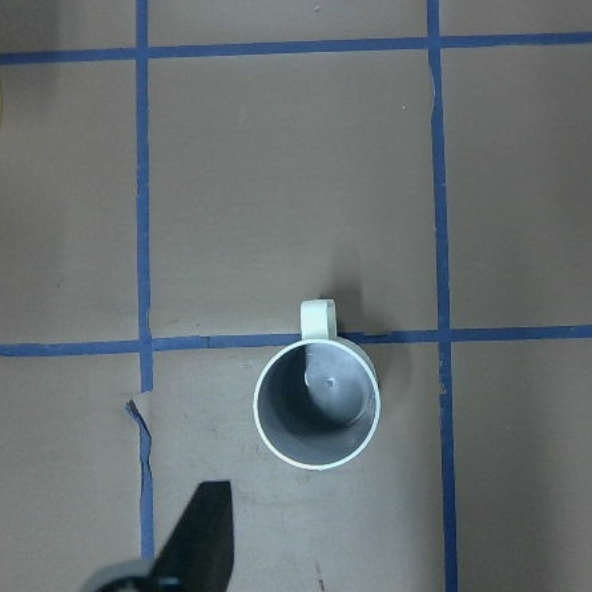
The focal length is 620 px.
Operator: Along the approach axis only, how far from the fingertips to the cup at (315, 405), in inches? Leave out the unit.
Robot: 13
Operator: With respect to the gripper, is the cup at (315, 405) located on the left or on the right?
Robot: left
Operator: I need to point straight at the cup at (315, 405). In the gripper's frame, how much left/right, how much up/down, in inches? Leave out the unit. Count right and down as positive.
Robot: -2, 3
